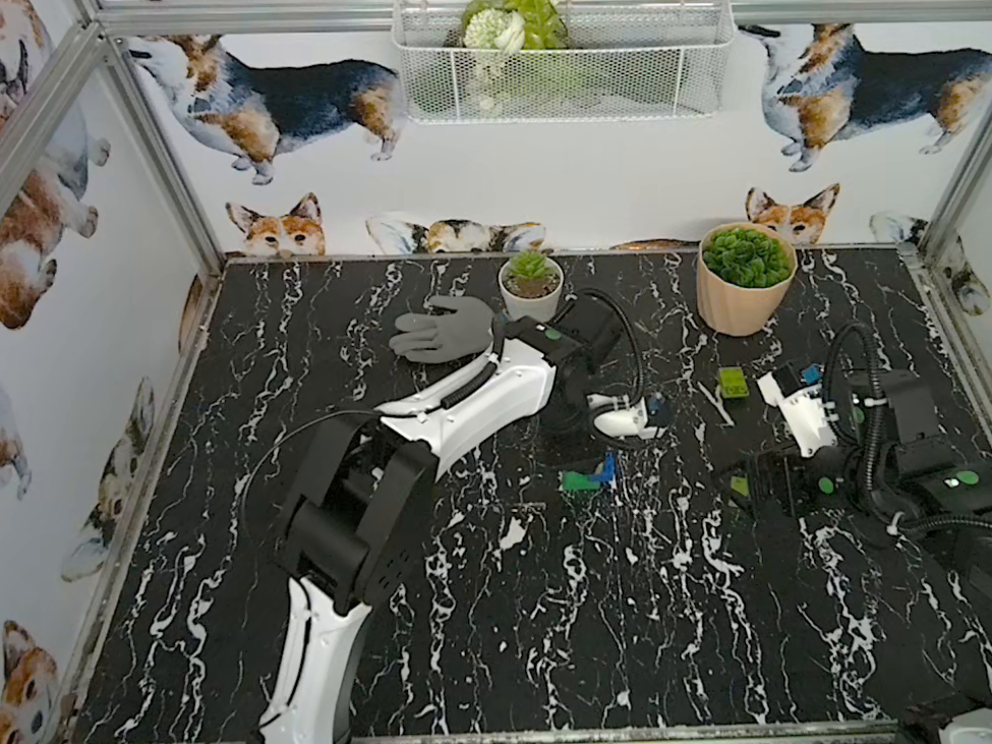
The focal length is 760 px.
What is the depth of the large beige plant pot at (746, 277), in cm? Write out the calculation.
Real span ≈ 13.6 cm
Endpoints: (697, 277), (795, 277)
Apparent span = 795 - 697 = 98 px
Distance = focal length × real span / apparent span = 760 × 13.6 / 98 = 105.5 cm
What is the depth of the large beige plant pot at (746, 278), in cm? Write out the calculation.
Real span ≈ 16.4 cm
Endpoints: (746, 221), (746, 334)
Apparent span = 334 - 221 = 113 px
Distance = focal length × real span / apparent span = 760 × 16.4 / 113 = 110.3 cm
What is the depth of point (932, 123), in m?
1.12
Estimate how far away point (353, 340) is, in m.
1.14
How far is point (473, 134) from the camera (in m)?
1.12
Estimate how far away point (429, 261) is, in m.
1.25
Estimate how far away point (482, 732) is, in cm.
79.8
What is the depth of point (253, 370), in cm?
110.7
